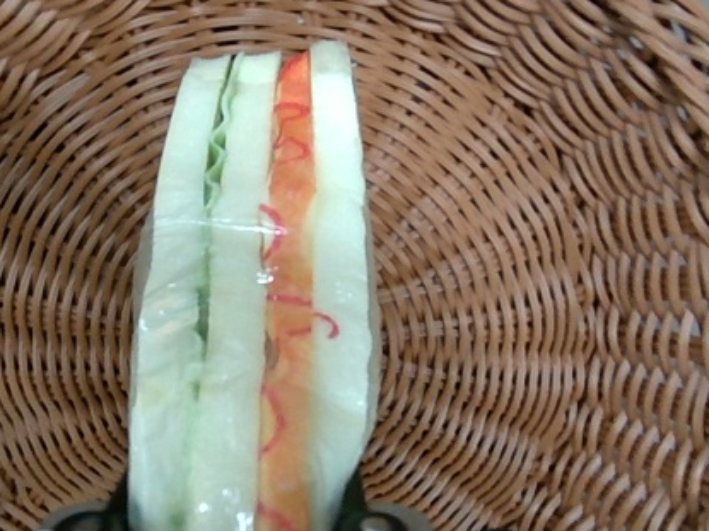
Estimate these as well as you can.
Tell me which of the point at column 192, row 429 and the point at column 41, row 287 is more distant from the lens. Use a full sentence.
Of the point at column 192, row 429 and the point at column 41, row 287, the more remote from the camera is the point at column 41, row 287.
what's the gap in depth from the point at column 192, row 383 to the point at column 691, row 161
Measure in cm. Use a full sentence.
The point at column 691, row 161 sits deeper in the scene than the point at column 192, row 383, by 5.9 cm.
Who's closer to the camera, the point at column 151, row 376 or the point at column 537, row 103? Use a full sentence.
Between the point at column 537, row 103 and the point at column 151, row 376, the nearer to the camera turns out to be the point at column 151, row 376.
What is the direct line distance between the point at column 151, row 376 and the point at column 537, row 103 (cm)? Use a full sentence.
The actual distance between the point at column 151, row 376 and the point at column 537, row 103 is close to 14.4 cm.
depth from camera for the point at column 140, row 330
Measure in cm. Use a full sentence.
Seen from the camera, the point at column 140, row 330 lies at a depth of 13.0 cm.
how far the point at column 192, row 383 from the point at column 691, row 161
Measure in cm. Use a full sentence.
The estimated distance from the point at column 691, row 161 to the point at column 192, row 383 is 14.4 cm.
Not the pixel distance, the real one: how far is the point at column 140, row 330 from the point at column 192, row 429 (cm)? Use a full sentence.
In the real scene, the point at column 140, row 330 and the point at column 192, row 429 are separated by 2.3 cm, point to point.
